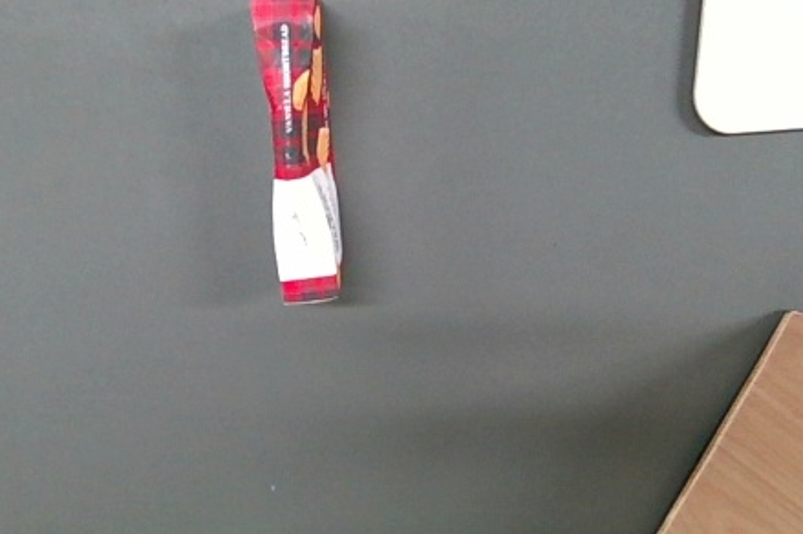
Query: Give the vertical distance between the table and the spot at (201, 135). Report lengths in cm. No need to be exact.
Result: About 0 centimeters
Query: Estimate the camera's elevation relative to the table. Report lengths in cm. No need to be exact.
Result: About 61 centimeters
